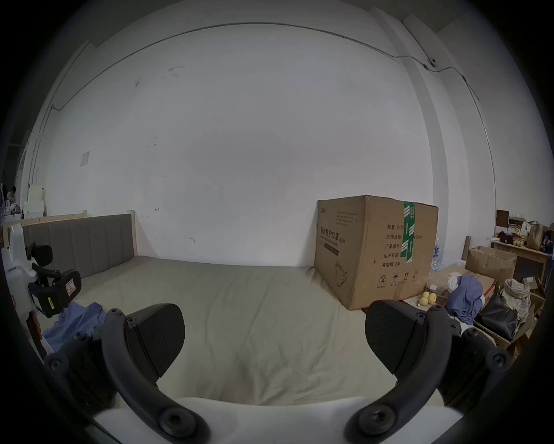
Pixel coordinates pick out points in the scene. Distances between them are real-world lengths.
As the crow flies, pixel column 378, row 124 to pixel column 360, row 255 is 1336 millimetres.
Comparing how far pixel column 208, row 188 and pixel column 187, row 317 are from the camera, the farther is pixel column 208, row 188.
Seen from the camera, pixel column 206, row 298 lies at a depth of 653 millimetres.
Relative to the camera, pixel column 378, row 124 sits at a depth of 1163 millimetres.
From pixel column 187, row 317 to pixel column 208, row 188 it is 876 millimetres.
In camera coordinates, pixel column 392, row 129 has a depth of 1178 millimetres.
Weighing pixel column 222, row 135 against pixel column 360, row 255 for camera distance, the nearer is pixel column 360, row 255.
